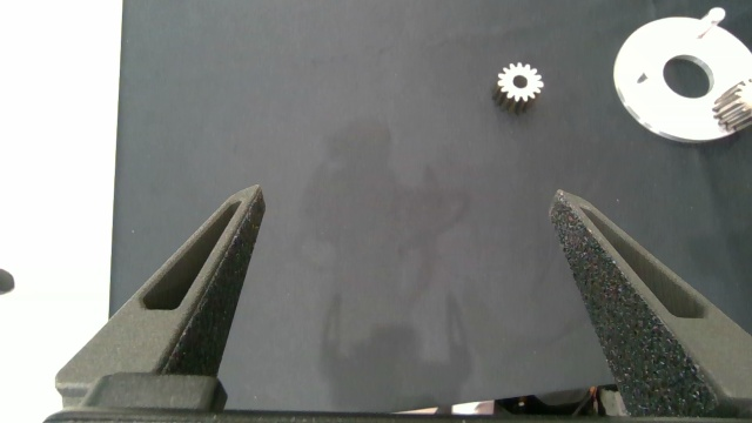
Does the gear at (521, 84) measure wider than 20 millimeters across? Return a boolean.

True

